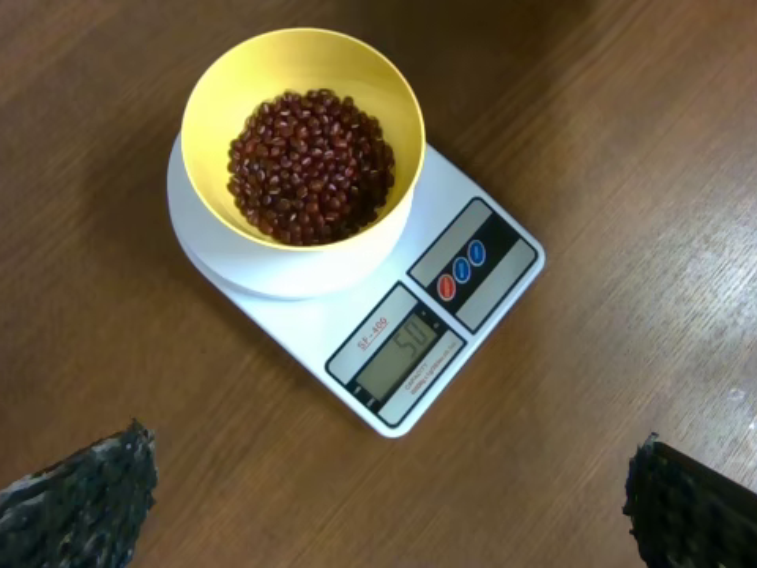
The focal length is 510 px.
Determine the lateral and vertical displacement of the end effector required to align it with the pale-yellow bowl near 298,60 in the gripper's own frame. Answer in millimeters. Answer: It's 55 mm left and 59 mm up in the gripper's frame.
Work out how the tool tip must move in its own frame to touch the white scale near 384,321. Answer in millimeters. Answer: The fingertips will meet the white scale near 384,321 after a gripper-frame move of 9 mm left, 80 mm down and 192 mm forward.
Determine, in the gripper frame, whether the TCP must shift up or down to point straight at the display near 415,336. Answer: In gripper coordinates, pointing straight at the display near 415,336 requires the gripper to move down.
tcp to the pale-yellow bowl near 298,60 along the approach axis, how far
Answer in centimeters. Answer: Roughly 23.5 cm ahead of the tips.
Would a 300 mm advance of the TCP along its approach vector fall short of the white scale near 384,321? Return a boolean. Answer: False
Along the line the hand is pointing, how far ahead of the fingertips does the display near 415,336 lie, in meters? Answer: Looks like 0.189 m.
